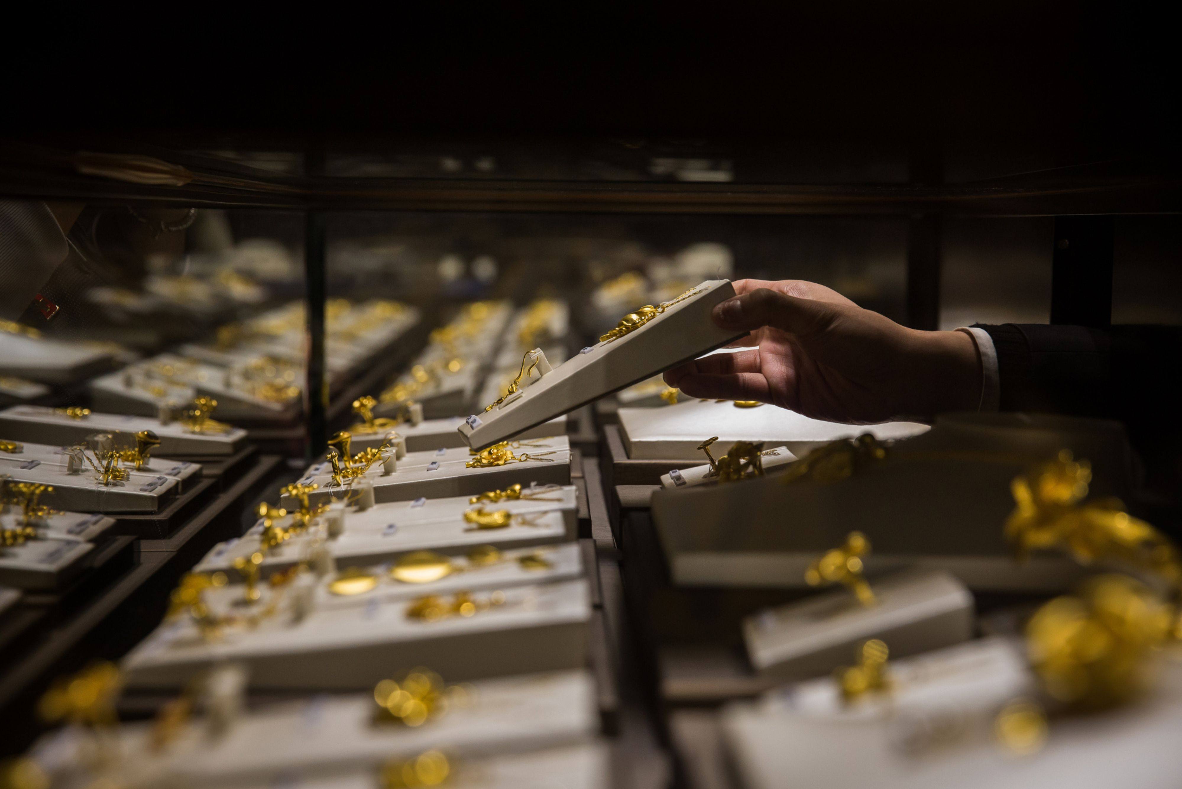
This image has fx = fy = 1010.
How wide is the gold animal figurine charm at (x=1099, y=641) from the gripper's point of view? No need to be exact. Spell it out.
Four centimetres.
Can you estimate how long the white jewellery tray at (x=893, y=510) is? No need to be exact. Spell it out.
Nineteen centimetres.
